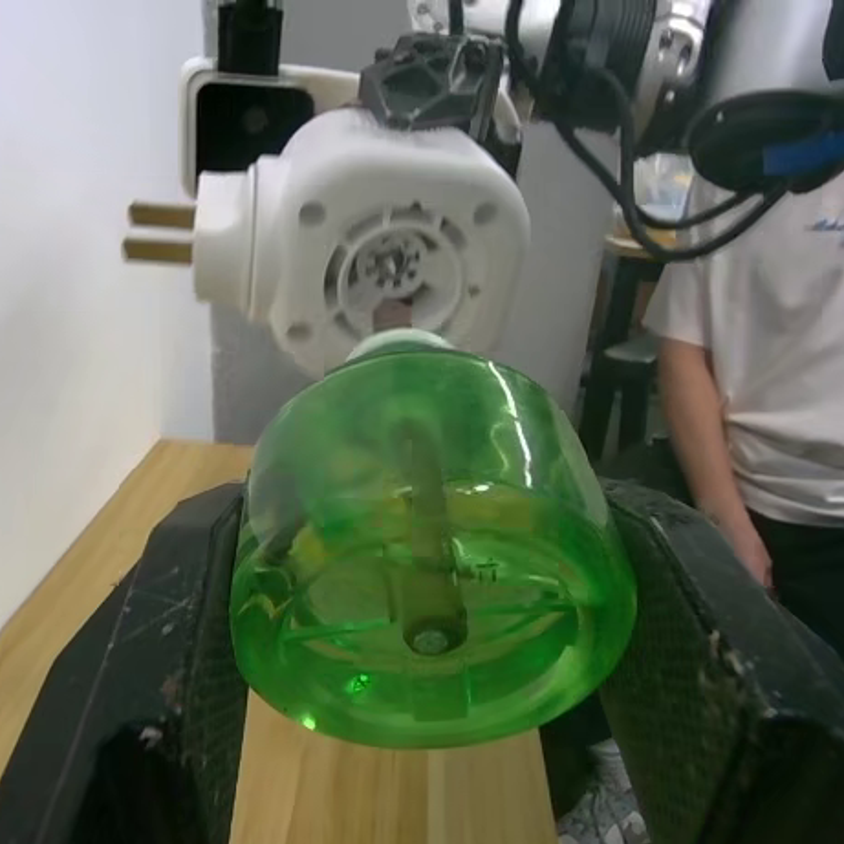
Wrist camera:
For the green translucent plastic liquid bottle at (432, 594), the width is 0.04 meters.
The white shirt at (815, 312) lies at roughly 0.85 meters from the camera.
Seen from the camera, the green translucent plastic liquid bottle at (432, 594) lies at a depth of 0.07 meters.
